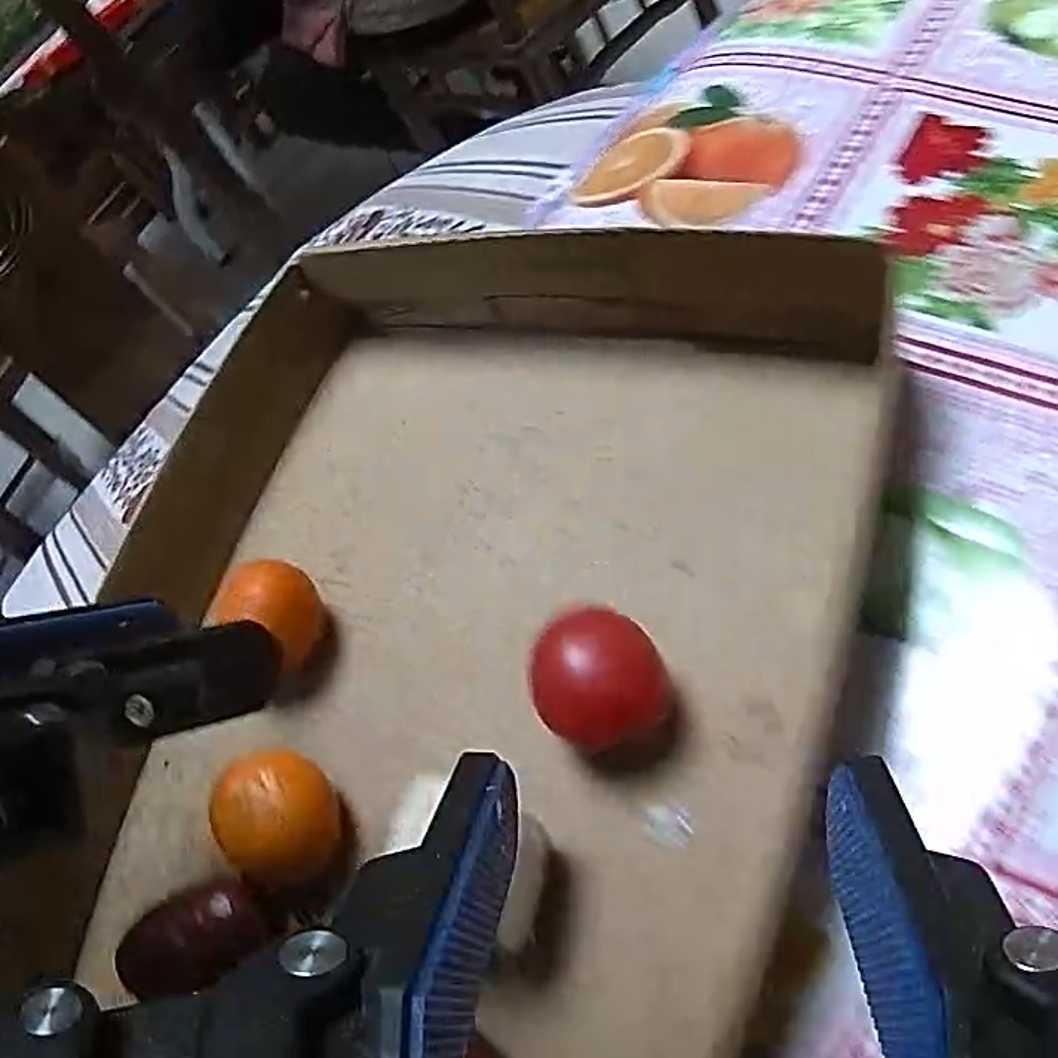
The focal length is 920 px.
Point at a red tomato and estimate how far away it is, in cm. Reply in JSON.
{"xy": [595, 677], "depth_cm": 19.0}
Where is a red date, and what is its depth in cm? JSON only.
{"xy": [192, 938], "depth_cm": 18.6}
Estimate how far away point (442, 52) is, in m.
1.15
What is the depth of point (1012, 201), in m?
0.26
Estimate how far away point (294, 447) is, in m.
0.29
